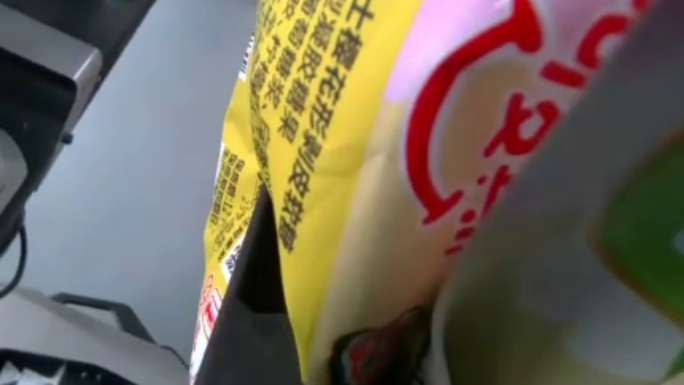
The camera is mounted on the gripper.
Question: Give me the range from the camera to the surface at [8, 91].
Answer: 39.6 centimeters

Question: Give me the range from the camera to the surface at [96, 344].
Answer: 89.7 centimeters

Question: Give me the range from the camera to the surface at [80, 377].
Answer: 84.6 centimeters

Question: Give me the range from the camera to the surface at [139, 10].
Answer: 52.8 centimeters

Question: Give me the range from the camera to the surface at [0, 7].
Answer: 42.2 centimeters

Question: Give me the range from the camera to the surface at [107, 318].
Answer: 96.3 centimeters

